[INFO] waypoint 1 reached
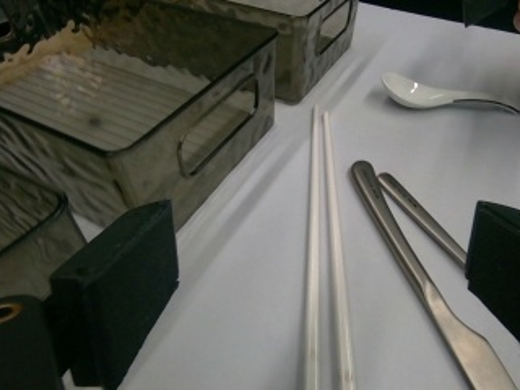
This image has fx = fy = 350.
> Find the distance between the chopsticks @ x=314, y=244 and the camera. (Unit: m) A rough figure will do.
The chopsticks @ x=314, y=244 sits about 0.21 m away.
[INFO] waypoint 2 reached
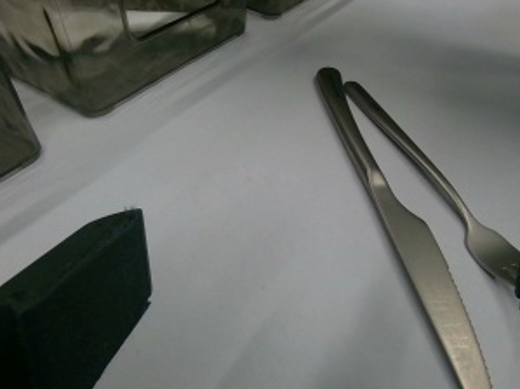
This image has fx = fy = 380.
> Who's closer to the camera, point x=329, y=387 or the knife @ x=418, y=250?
Point x=329, y=387 is closest.
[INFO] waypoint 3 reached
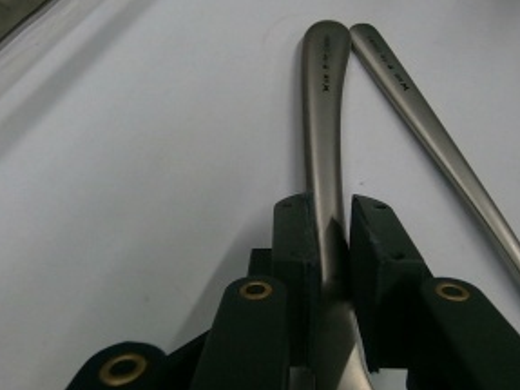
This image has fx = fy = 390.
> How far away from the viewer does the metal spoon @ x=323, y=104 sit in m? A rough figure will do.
Roughly 0.13 m.
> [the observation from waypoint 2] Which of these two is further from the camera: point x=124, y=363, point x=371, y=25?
Looks like point x=371, y=25.
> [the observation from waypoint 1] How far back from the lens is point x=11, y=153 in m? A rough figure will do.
I'd say 0.22 m.
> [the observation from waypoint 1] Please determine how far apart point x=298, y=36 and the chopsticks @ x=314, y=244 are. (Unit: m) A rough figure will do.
About 0.16 m.
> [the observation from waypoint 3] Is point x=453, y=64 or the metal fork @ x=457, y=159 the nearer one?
I'd say the metal fork @ x=457, y=159.
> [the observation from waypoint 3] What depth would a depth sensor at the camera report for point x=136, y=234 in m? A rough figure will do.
It's roughly 0.12 m from the lens.
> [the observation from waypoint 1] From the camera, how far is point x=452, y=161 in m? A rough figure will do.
Depth: 0.26 m.
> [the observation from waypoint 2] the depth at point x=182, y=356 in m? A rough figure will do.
Estimated at 0.14 m.
